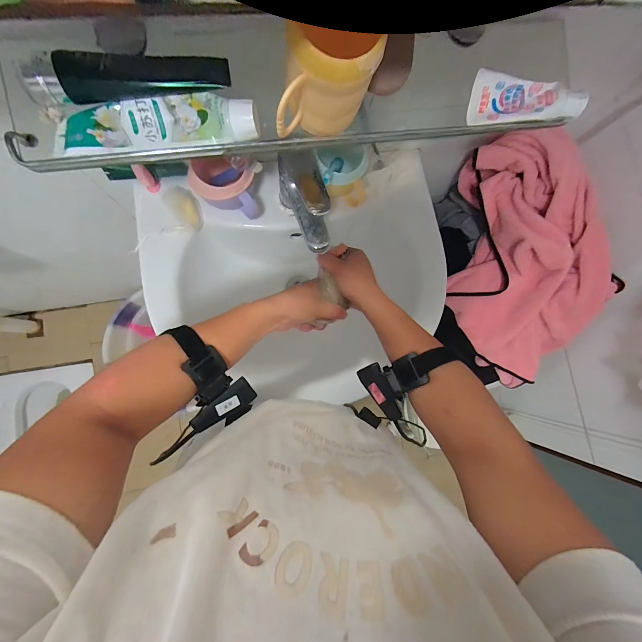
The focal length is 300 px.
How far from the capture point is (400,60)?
313mm

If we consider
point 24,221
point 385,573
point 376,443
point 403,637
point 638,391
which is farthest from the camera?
point 24,221

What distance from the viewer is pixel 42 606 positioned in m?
0.135

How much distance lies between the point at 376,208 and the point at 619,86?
0.409m

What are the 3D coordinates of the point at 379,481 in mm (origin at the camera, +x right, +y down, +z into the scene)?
(49, 133, 247)

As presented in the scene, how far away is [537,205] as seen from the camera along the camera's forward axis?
524 mm

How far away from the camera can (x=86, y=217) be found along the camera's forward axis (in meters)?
1.176

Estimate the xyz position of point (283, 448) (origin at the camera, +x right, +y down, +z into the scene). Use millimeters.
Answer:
(-34, 114, 266)

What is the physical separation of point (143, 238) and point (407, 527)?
509 millimetres

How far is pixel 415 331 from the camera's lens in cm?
33.9

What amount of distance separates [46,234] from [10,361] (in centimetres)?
49.2

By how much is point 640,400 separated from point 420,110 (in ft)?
2.120

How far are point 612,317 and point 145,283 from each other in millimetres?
902

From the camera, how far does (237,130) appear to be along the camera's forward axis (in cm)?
27.9

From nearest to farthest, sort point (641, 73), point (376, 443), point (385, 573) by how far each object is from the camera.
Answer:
point (385, 573), point (376, 443), point (641, 73)

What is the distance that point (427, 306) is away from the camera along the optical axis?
1.695 ft

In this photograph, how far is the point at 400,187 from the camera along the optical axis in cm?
51.8

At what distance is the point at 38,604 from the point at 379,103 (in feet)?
1.906

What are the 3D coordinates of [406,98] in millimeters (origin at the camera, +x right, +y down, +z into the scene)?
(128, -336, 450)

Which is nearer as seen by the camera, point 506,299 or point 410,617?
point 410,617

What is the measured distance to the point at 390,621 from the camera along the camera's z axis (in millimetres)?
153

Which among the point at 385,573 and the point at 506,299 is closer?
the point at 385,573
